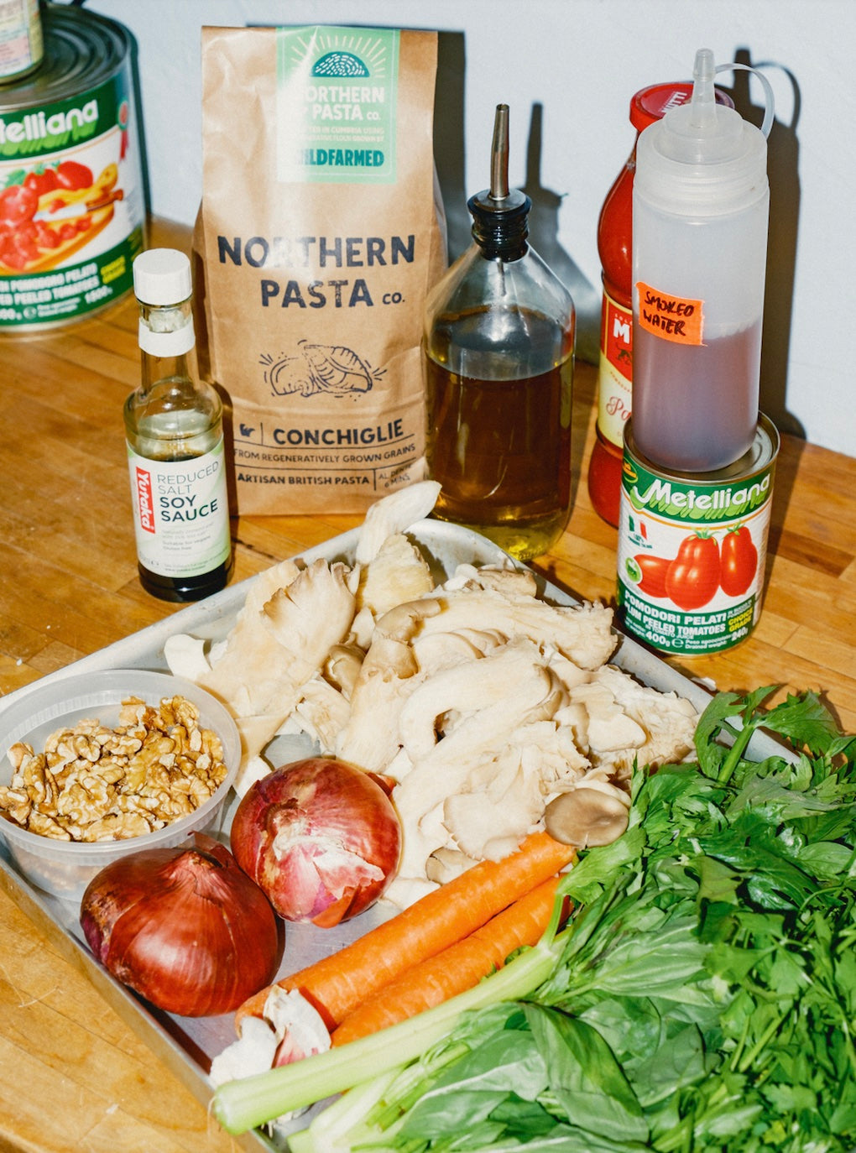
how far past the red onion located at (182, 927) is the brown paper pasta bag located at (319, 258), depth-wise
Approximately 7.1 inches.

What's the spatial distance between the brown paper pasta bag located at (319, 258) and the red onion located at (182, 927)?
roughly 14.4 inches

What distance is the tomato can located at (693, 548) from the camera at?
39.9 inches, roughly.

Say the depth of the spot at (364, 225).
Somewhere near 42.7 inches.

